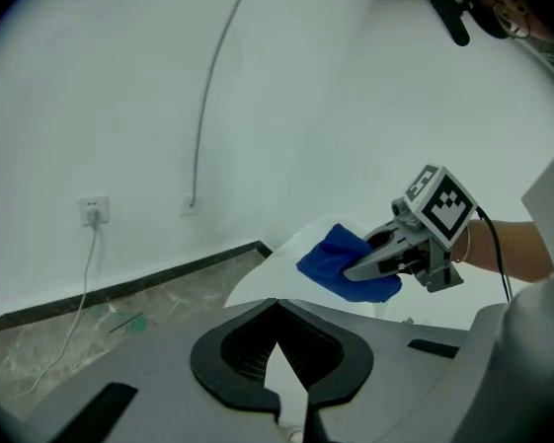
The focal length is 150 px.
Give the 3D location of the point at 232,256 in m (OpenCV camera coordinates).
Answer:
(-0.298, 0.232, 0.958)

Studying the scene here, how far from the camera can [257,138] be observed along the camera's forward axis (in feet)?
2.078

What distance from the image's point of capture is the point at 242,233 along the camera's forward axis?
3.102 ft

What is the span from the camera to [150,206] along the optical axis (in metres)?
0.417

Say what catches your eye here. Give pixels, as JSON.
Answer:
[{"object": "wall outlet", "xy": [94, 204]}]

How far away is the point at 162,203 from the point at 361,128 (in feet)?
3.318

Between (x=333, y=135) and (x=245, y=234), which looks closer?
(x=333, y=135)

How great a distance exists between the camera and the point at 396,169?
2.064 feet

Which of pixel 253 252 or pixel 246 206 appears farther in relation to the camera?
pixel 253 252

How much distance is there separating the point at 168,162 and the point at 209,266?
610 mm

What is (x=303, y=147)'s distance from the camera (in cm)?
88.0

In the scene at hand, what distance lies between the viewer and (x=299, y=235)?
51.4 centimetres

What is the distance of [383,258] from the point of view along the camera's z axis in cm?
15.9

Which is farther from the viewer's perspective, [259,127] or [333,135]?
[333,135]

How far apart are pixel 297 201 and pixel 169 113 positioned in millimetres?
787

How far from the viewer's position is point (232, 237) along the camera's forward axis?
2.891 ft

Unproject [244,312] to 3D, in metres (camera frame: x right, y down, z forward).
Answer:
(-0.020, 0.057, 0.083)

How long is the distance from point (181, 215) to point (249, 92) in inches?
21.69
